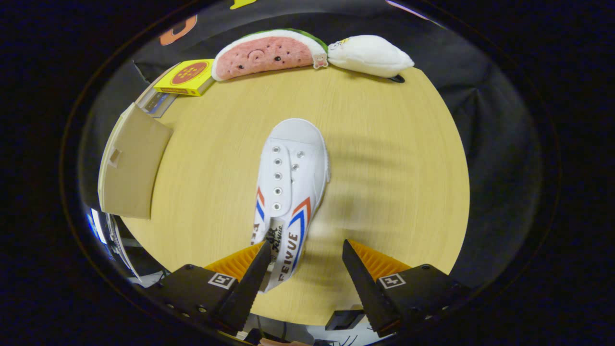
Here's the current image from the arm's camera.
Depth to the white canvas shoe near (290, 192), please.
Somewhere near 16.1 cm.
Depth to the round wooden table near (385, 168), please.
Somewhere near 20.8 cm.
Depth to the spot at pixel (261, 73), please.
Somewhere near 29.9 cm.
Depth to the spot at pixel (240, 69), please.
Somewhere near 24.6 cm.
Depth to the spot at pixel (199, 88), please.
Somewhere near 26.2 cm.
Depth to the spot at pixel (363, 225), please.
Somewhere near 18.4 cm.
